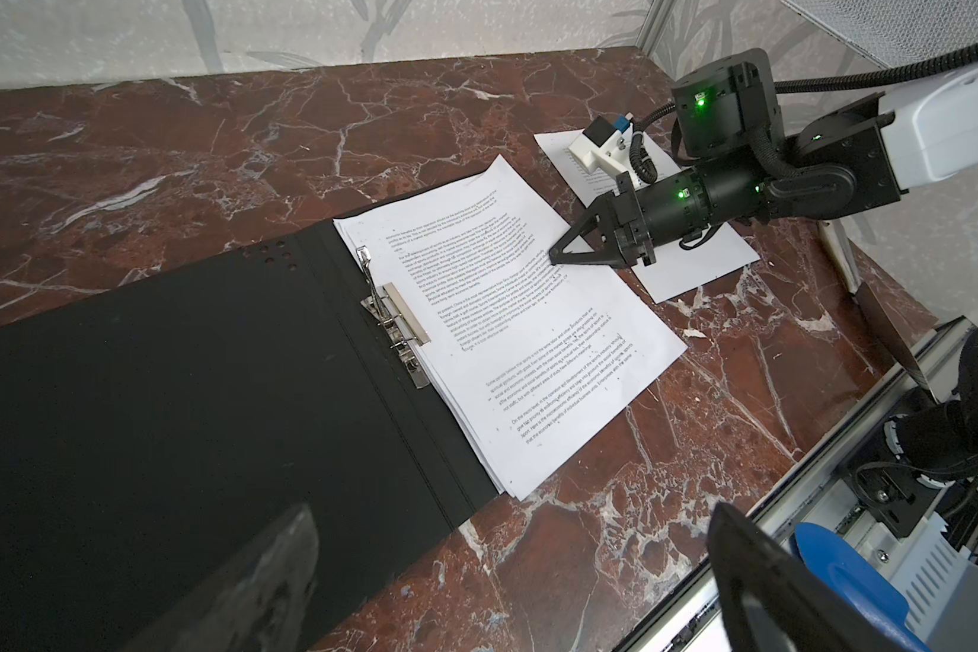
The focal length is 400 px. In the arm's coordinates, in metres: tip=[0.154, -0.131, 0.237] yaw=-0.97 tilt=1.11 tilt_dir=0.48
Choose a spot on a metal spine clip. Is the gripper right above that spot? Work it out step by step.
Metal spine clip: at (387, 307)
Spot straight below the gripper: (429, 583)
Gap right in the picture ≈ -0.061 m
Gap up in the picture ≈ 0.204 m
Picture right, in the arm's axes = (cos(yaw), sin(yaw)) = (cos(-0.97), sin(-0.97)) = (0.565, -0.825)
Picture up, in the arm's axes = (-sin(yaw), cos(yaw)) = (0.825, 0.565)
Move = gap right · picture right + gap up · picture up = -0.061 · (0.565, -0.825) + 0.204 · (0.825, 0.565) = (0.134, 0.166) m
Goal = tip + move = (0.154, -0.131) + (0.134, 0.166) = (0.288, 0.035) m
Distance to move = √(0.134² + 0.166²) = 0.213 m
Lined up (within 0.02 m)? 0.213 ≥ 0.02, so no
